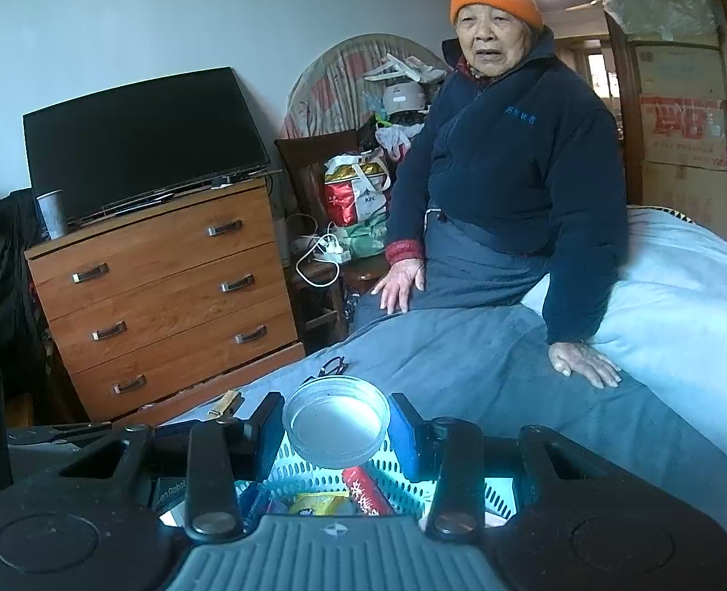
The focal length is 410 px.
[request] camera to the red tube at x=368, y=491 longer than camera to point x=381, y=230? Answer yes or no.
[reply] No
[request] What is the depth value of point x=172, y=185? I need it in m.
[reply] 1.437 m
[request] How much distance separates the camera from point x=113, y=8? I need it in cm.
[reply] 123.8 cm
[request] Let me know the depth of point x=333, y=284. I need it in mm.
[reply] 1770 mm
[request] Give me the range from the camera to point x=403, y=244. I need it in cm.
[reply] 108.2 cm
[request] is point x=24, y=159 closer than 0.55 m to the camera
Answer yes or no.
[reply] No
